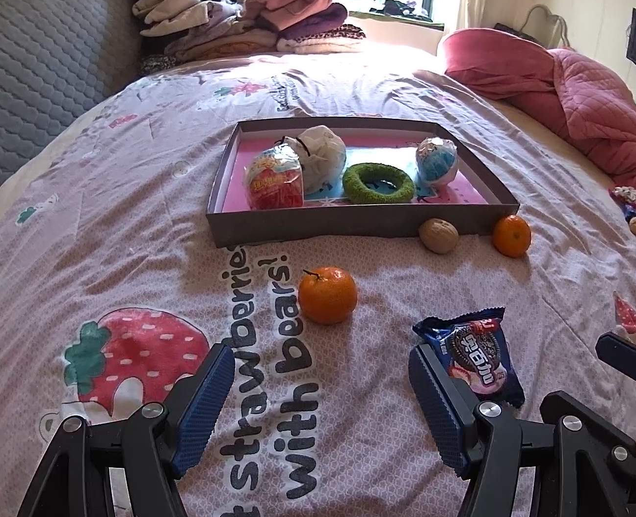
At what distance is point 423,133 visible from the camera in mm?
419

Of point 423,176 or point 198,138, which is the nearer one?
point 423,176

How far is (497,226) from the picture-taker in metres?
0.254

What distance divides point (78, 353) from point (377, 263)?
9.45 inches

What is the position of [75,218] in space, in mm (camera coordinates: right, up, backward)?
(-287, 50, -272)

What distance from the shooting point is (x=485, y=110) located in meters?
0.550

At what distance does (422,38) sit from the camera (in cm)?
223.7

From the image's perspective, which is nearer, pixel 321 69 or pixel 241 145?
pixel 241 145

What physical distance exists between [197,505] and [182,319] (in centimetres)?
12.4

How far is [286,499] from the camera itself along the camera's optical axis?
0.120 meters

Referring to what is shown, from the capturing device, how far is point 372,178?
12.38 inches

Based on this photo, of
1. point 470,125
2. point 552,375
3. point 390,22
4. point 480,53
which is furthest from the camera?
point 390,22

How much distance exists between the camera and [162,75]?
0.747 metres

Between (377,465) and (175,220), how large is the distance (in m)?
0.266

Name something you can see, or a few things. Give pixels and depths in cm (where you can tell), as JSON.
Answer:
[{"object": "walnut", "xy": [438, 235], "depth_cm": 23.5}, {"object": "orange", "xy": [512, 235], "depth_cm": 24.1}, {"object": "shallow grey box", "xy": [359, 223], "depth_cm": 25.1}, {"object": "red snack bag", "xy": [276, 180], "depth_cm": 23.9}, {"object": "stem", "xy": [312, 273], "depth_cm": 19.0}, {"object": "pink quilt", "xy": [599, 95]}]

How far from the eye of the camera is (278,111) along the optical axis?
48.7cm

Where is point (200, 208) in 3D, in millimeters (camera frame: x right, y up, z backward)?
(-117, 50, -285)
